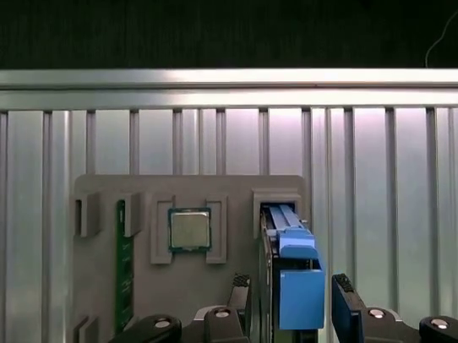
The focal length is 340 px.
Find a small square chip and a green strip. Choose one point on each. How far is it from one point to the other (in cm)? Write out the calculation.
Small square chip: pixel (188, 222), depth ≈ 28.3 cm
Green strip: pixel (124, 243), depth ≈ 27.6 cm
Difference in the image plane ≈ 5.4 cm
Depth difference = 28.3 − 27.6 = 0.7 cm
Straight-line distance = √(difference in the image plane² + depth difference²) = √(5.4² + 0.7²) = 5.4 cm
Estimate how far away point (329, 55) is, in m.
1.152
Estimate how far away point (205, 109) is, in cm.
30.7
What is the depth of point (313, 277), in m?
0.151
